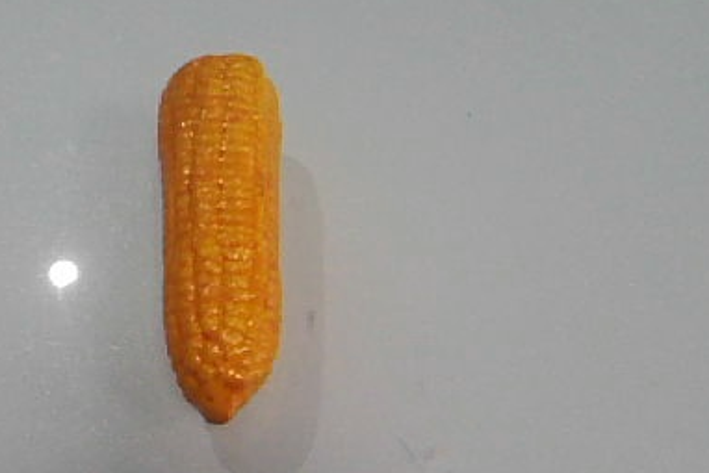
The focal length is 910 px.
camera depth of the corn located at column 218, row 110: 31.1 cm
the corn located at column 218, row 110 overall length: 12.9 cm
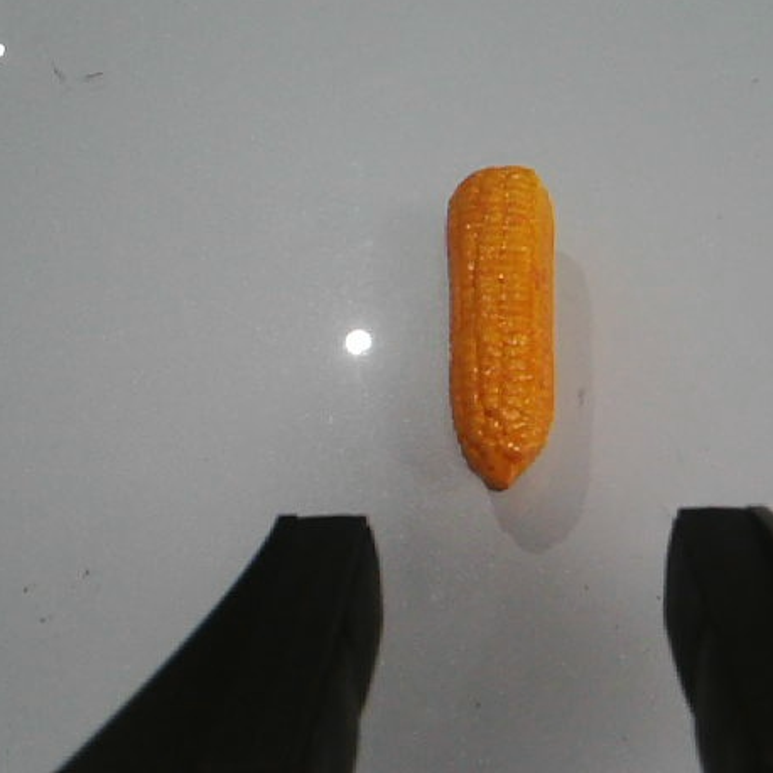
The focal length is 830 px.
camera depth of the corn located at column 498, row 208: 32.4 cm
